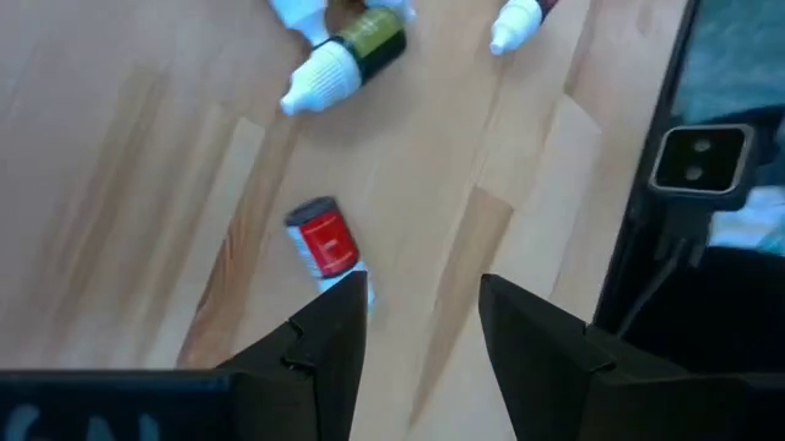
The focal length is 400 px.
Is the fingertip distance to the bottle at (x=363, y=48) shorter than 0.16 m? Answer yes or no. Yes.
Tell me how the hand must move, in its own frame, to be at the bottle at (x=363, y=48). Left by 0.8 in; up by 2.6 in; forward by 1.9 in.
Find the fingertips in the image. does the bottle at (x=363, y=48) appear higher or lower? Higher.
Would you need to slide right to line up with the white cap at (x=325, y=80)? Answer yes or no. No.
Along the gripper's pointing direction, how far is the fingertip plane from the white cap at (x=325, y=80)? 1.7 in.
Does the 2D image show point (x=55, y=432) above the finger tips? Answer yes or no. No.
